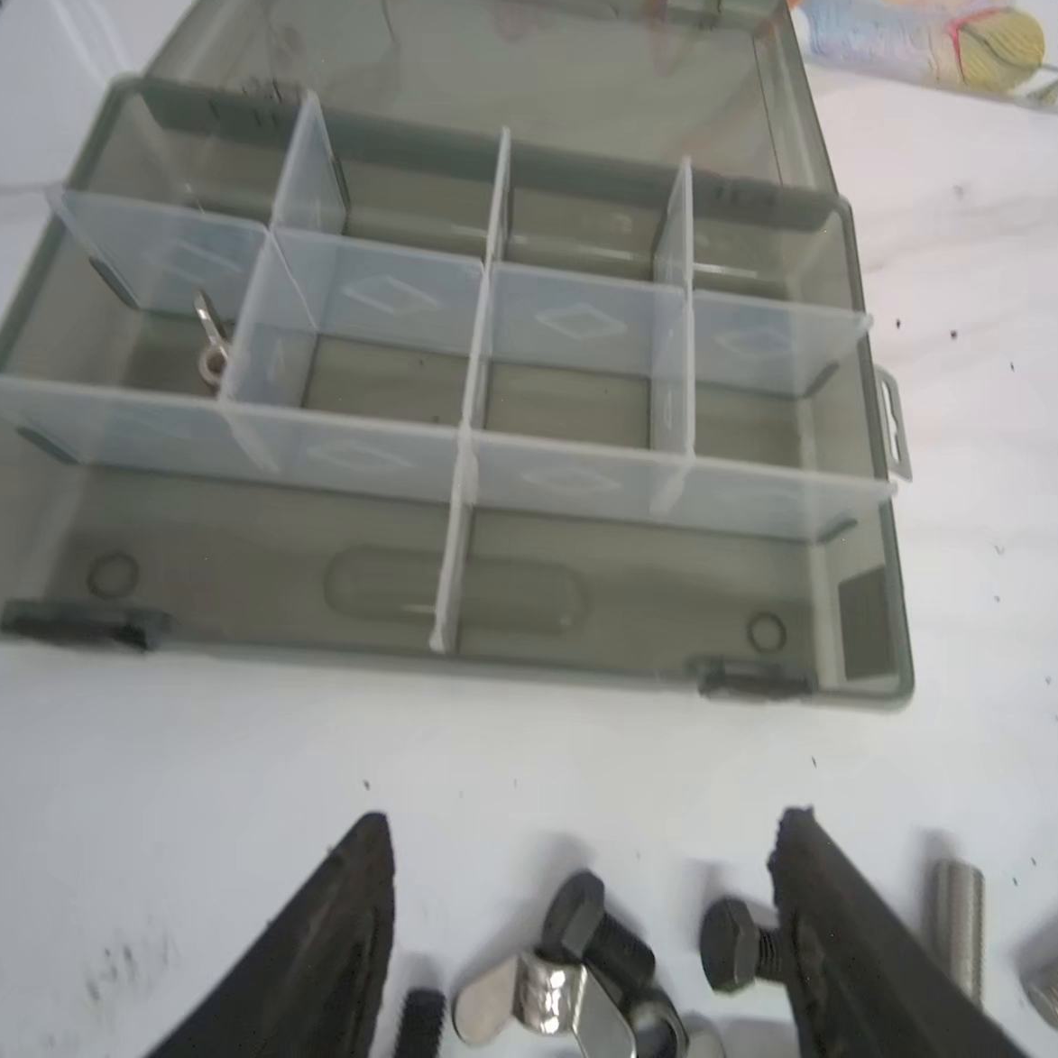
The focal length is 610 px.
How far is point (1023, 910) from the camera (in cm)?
21.8
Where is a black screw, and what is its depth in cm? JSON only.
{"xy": [742, 947], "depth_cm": 18.4}
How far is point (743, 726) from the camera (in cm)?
22.7
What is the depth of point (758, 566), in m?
0.247
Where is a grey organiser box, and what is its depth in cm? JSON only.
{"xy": [550, 297], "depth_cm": 22.5}
